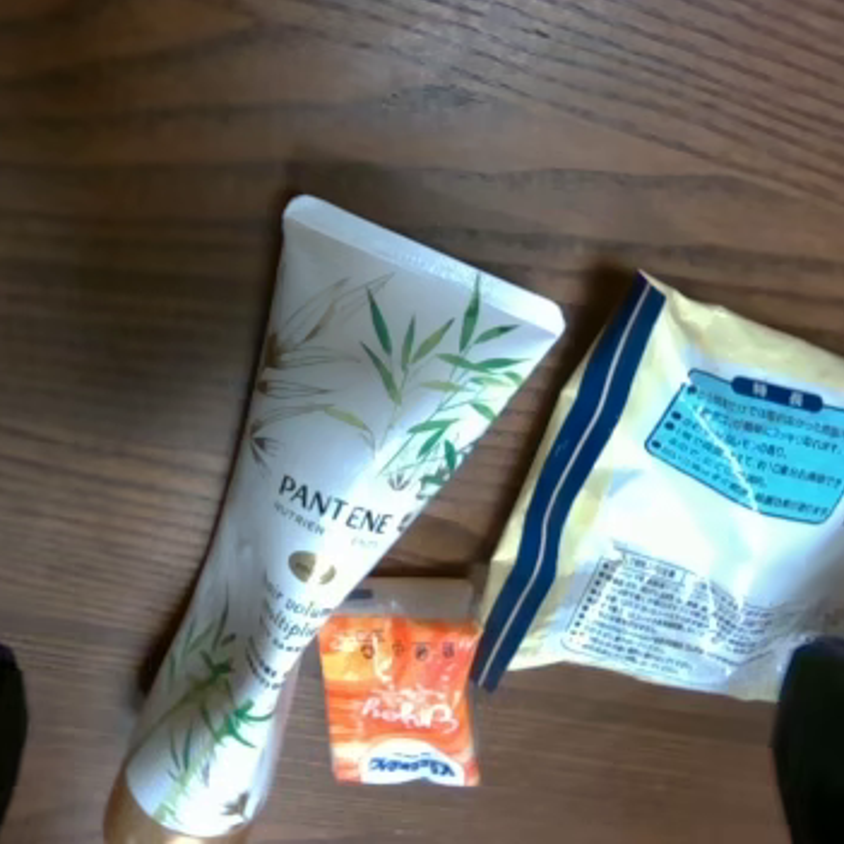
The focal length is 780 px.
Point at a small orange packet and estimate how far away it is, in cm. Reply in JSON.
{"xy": [400, 631], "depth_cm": 24.1}
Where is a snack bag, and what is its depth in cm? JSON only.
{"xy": [775, 498], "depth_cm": 22.0}
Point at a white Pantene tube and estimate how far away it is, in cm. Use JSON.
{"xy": [407, 340], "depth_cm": 19.6}
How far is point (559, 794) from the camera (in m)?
0.326
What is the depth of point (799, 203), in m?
0.218
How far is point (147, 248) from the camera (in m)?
0.205
